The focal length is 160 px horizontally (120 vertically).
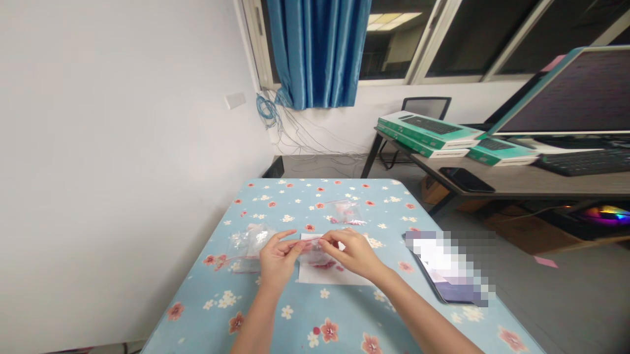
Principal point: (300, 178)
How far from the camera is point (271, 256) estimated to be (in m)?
0.269

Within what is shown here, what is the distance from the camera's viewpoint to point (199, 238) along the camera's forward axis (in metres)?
0.554

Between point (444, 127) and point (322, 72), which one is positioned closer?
point (444, 127)

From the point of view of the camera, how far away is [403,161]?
1.625 meters

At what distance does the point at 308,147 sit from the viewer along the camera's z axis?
2.097 metres

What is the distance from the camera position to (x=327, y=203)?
0.504 m

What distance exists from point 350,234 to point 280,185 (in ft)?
1.231

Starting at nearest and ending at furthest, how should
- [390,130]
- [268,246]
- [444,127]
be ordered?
[268,246], [444,127], [390,130]

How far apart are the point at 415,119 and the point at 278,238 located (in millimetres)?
998

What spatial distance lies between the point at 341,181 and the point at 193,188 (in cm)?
57.5

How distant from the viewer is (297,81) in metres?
1.440

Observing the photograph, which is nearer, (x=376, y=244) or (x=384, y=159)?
(x=376, y=244)

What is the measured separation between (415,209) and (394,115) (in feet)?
2.577

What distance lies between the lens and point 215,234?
41.9cm

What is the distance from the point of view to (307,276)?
0.322m

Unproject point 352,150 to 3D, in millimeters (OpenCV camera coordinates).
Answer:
(706, -506, 2145)

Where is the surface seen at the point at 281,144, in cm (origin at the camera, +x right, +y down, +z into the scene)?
(-23.8, -57.5, 199.0)

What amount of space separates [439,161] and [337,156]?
1.568 meters

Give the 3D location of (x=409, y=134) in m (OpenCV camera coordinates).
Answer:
(0.520, -0.276, 0.750)

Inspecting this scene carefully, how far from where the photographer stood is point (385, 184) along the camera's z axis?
0.572 metres

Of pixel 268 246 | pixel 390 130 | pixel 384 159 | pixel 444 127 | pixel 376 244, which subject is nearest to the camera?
pixel 268 246

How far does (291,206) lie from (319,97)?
156.5 cm
